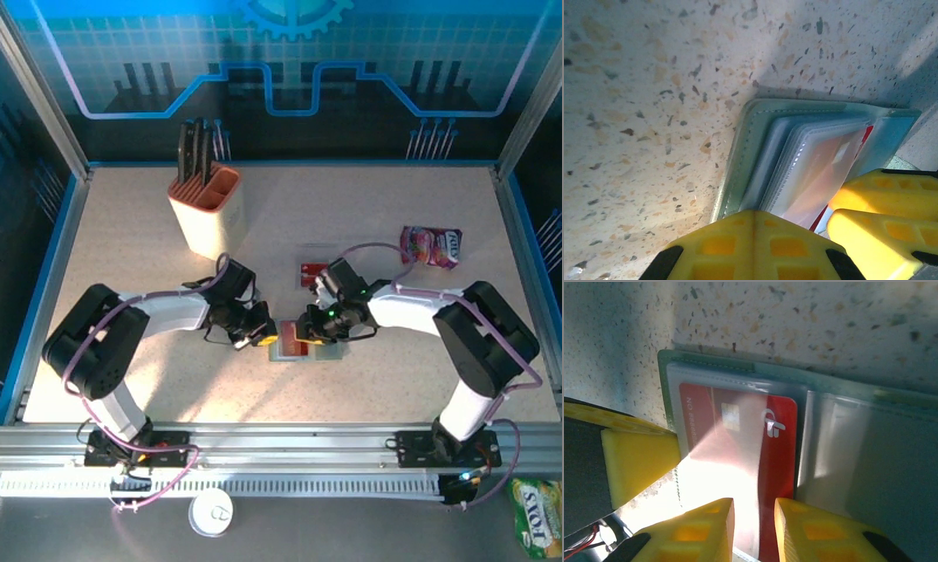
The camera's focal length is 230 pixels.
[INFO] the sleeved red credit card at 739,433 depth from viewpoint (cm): 9.3
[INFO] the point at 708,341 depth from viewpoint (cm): 9.9
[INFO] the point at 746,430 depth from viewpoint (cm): 9.0
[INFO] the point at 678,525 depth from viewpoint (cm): 6.9
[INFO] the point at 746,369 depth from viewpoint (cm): 9.1
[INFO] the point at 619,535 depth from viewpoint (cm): 31.2
